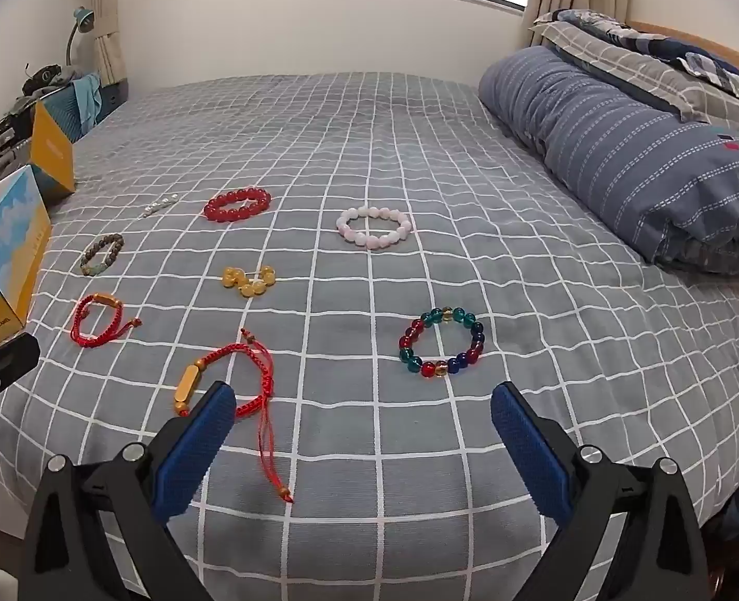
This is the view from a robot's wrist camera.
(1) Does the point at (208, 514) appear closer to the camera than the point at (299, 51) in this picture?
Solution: Yes.
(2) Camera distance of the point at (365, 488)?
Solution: 0.151 metres.
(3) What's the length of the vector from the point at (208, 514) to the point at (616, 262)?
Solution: 0.456 metres.
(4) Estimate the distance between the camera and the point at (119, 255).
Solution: 0.271 metres.
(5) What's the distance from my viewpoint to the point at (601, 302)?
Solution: 0.262 metres.
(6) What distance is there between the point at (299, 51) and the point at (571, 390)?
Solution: 1.293 metres.
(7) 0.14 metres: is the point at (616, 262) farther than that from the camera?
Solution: Yes.
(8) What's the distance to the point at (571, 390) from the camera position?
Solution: 0.201 metres.
